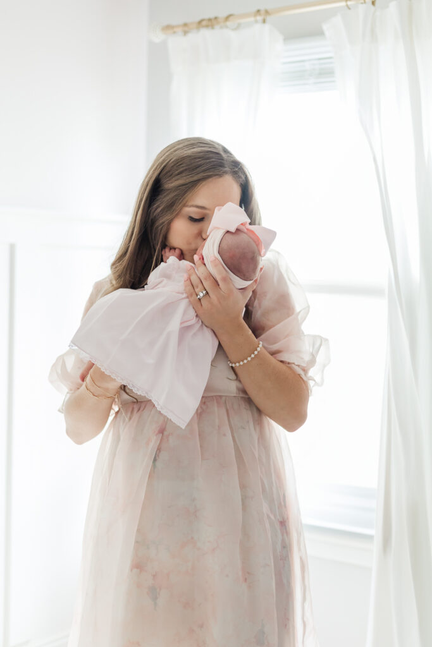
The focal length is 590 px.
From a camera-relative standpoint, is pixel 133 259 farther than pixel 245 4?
No

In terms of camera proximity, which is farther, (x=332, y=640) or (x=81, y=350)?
(x=332, y=640)

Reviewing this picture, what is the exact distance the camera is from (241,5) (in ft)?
6.66

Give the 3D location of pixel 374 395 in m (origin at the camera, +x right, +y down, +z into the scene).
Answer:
(0.53, 0.24, 1.98)

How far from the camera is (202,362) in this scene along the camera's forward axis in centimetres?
106

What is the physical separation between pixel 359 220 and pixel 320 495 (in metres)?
0.94

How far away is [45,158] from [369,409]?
1328 millimetres

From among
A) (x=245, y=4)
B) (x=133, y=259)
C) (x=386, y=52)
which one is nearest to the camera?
(x=133, y=259)

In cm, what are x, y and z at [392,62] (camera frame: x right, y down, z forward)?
(50, -74, 169)

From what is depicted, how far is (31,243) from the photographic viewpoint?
1786mm

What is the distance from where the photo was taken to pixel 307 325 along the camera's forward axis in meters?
2.00

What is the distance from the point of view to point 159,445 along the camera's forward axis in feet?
3.63

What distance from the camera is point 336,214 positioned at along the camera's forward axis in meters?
1.96

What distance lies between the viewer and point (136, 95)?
87.0 inches

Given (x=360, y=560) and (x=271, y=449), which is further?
(x=360, y=560)

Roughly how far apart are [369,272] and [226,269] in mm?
1021

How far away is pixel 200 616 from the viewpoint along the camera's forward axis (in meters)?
1.04

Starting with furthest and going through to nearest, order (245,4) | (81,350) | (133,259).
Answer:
(245,4)
(133,259)
(81,350)

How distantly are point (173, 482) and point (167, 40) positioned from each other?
1.64 m

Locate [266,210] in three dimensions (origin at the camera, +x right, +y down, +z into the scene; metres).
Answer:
(0.17, -0.38, 2.01)

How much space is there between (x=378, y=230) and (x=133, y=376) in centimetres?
118

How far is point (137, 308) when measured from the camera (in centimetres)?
105

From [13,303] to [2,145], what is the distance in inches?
18.1
